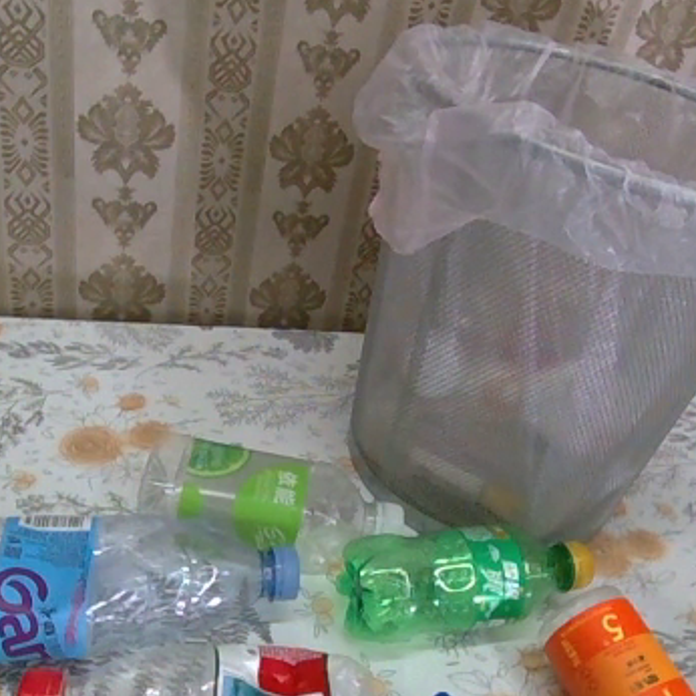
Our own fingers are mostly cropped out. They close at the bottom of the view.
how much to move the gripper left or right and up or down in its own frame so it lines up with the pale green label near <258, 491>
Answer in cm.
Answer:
Left: 7.2 cm, down: 17.7 cm
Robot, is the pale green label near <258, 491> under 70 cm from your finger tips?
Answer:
Yes
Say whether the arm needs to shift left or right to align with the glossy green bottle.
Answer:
Right
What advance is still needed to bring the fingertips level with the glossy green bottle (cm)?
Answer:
Approximately 28.9 cm
